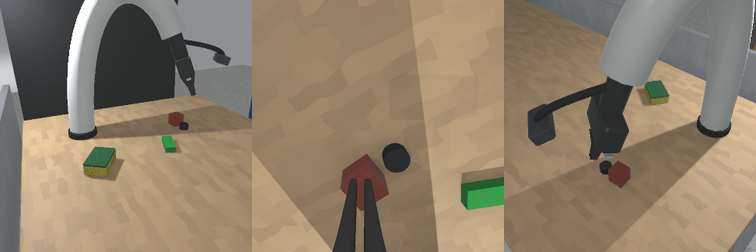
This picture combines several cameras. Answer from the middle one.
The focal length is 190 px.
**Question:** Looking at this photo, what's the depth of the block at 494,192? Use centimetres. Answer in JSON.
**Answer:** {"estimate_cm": 23.5}

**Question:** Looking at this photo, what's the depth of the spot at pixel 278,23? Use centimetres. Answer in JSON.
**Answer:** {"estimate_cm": 16.6}

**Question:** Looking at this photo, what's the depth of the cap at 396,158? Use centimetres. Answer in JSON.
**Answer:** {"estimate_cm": 20.4}

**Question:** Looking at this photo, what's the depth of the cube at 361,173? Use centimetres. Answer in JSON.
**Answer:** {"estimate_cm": 18.6}

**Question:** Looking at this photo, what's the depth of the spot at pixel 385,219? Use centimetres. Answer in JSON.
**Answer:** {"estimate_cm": 25.0}

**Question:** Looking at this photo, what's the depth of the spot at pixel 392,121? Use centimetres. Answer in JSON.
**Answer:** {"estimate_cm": 20.9}

